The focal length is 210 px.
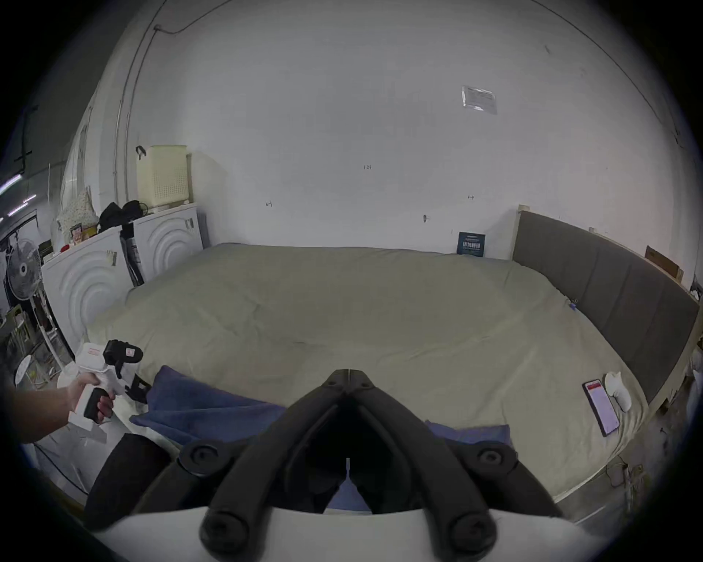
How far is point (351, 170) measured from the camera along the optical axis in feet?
3.533

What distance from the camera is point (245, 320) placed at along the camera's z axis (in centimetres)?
51.7

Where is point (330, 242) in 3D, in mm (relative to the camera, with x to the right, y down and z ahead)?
(-135, -241, 1274)

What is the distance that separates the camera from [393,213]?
3.752 ft

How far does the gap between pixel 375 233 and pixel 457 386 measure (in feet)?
3.270

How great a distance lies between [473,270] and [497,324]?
429 mm

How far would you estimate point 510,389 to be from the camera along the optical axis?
30.5cm

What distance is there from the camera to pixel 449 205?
1.060 m

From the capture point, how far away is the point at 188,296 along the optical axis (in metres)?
0.623

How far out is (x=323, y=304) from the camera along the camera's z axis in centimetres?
60.7

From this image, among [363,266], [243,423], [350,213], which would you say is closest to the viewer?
[243,423]

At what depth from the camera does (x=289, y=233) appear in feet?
4.245

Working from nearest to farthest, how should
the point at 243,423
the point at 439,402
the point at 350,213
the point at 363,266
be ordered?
the point at 243,423 < the point at 439,402 < the point at 363,266 < the point at 350,213

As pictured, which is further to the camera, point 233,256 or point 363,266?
point 233,256

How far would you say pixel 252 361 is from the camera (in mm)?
391

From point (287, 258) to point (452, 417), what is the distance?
943 mm

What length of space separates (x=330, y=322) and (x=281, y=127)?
122.6 cm

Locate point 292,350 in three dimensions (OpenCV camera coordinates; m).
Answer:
(-0.131, 0.152, 0.431)

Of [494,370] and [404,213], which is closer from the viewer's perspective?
[494,370]

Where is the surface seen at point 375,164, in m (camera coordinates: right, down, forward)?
(0.134, -0.655, 1.039)

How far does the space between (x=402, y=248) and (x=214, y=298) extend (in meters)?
1.014

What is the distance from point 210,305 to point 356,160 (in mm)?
1021
